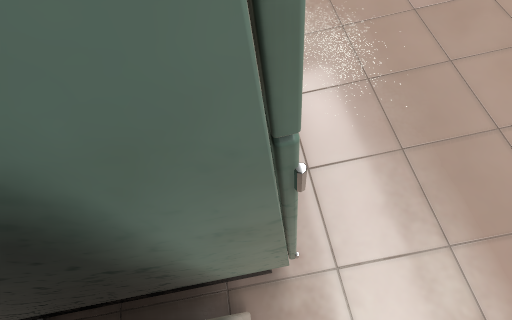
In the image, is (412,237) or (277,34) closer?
(277,34)

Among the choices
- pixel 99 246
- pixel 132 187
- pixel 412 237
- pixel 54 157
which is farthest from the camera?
pixel 412 237

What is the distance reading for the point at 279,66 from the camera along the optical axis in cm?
11.2

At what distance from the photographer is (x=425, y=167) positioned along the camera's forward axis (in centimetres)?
84.3

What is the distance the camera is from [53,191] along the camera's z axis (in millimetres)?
149

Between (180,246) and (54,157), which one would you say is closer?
(54,157)

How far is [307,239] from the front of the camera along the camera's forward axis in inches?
31.16

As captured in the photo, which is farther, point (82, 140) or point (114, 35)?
point (82, 140)

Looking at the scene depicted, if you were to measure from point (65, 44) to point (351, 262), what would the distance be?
803 mm

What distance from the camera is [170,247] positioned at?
0.305 m

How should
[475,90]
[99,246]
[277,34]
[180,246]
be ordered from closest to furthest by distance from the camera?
[277,34], [99,246], [180,246], [475,90]

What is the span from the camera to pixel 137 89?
96 millimetres

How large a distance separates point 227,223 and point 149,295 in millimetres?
606

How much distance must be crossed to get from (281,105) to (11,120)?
0.350ft

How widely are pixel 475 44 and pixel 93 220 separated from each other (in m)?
1.338

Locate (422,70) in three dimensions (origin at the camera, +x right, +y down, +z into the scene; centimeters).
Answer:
(60.8, -32.7, 100.7)

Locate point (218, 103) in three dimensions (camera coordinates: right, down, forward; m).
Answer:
(-0.015, -0.022, 0.110)

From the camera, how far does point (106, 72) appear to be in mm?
88

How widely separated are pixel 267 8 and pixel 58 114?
0.272 ft

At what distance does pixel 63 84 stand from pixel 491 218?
0.989m

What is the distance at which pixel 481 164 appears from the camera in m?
0.826

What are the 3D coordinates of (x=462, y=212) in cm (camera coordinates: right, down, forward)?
(57.8, 14.7, 77.2)

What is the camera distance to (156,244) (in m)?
0.283
